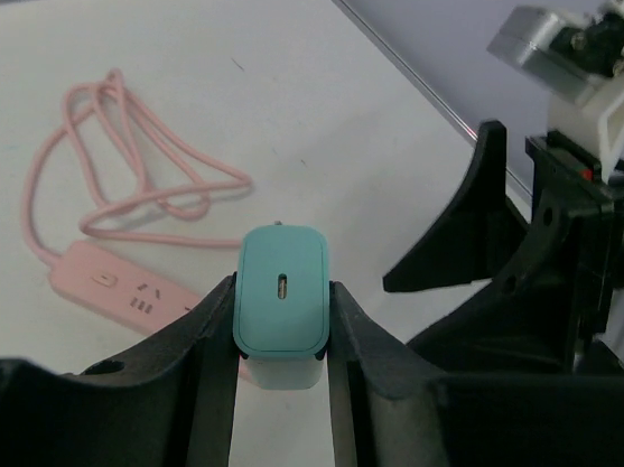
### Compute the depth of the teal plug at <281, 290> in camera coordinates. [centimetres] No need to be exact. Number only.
13

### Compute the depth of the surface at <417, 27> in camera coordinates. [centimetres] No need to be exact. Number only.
70

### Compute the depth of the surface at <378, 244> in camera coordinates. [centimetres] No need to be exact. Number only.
50

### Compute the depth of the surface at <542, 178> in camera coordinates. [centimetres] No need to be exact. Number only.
21

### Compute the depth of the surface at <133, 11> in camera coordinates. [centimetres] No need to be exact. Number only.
53

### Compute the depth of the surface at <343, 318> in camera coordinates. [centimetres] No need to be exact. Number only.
11

